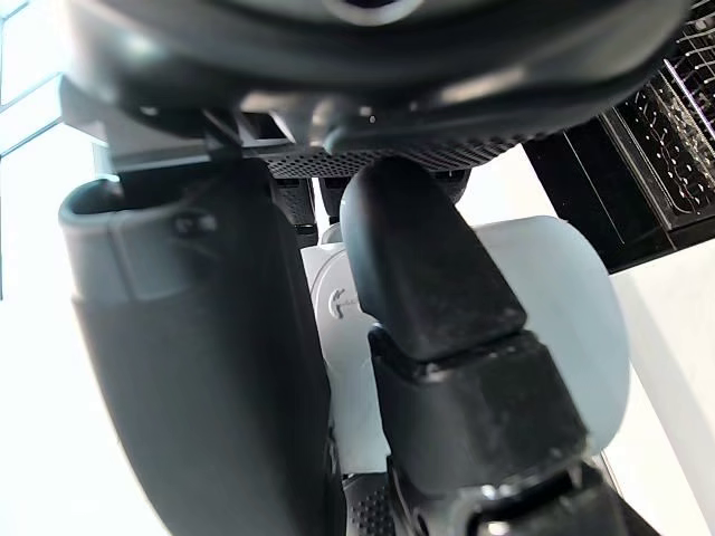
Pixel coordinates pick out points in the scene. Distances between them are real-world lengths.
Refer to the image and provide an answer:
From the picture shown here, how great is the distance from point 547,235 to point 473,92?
0.175ft

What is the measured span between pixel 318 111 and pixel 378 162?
0.061 ft

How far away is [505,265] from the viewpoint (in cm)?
8.5

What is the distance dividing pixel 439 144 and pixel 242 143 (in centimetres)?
3.5

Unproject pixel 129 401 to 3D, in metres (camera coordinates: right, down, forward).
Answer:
(-0.034, 0.018, 0.049)

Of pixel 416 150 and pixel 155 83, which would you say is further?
pixel 416 150

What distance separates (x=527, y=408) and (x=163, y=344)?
5.2 centimetres

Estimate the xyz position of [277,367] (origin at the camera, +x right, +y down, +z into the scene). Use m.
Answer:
(-0.015, 0.016, 0.057)

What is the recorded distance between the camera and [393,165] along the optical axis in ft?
0.21

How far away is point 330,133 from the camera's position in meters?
0.05

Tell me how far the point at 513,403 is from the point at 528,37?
4.8cm

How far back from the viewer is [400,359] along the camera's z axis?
0.05 metres

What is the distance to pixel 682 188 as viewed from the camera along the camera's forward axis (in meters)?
0.40

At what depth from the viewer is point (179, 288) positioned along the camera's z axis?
1.82 inches

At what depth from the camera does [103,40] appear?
4.1cm

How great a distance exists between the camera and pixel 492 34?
4.2 cm

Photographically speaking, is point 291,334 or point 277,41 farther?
point 291,334

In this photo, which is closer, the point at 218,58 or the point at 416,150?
the point at 218,58

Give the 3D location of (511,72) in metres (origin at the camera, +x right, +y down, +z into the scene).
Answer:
(0.020, -0.027, 0.045)

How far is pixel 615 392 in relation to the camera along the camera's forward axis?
0.269 ft

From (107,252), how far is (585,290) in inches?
3.81
